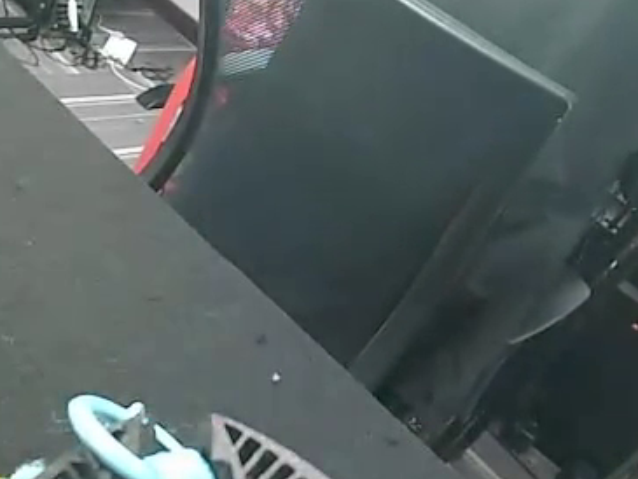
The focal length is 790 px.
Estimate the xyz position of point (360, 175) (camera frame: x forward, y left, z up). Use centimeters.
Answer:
(78.4, -4.0, 6.1)

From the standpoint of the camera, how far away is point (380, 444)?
480 mm

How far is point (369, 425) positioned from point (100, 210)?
0.234 meters

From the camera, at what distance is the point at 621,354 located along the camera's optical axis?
5.150ft

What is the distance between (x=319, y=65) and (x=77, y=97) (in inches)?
59.40

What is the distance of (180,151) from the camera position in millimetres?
913

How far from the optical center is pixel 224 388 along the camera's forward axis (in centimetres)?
45.8

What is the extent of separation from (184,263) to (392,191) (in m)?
0.294

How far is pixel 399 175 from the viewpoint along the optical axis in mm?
765

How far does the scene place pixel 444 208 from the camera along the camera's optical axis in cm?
75.5

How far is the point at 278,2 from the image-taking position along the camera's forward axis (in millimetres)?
787

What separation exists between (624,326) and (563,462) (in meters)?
0.313

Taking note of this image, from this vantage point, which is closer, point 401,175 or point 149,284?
point 149,284

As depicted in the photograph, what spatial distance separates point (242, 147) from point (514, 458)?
112.1cm

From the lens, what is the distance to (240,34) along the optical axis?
82.4 centimetres

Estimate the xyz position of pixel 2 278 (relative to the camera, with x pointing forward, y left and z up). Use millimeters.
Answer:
(451, 186, -23)

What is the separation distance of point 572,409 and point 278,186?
3.406ft

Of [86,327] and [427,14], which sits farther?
[427,14]

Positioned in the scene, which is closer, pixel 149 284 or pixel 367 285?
pixel 149 284

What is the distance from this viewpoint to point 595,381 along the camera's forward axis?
5.250 feet

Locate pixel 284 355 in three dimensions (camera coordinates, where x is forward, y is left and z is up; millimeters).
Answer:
(505, 22, -75)
